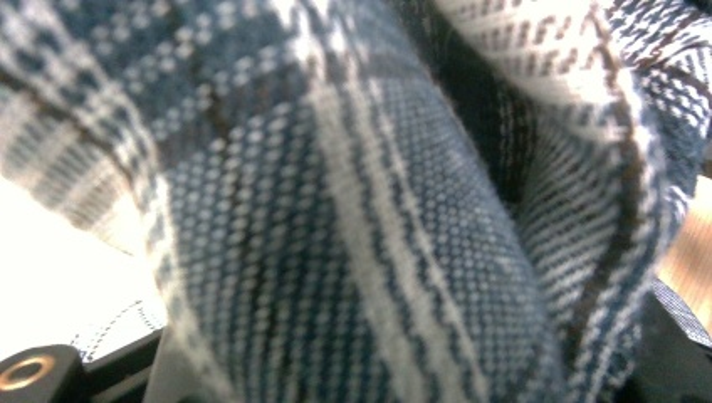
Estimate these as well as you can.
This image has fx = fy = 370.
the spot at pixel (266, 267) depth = 1.9 inches
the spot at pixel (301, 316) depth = 2.0 inches
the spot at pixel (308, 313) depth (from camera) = 2.0 inches
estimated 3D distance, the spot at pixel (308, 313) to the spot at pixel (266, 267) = 0.3 inches
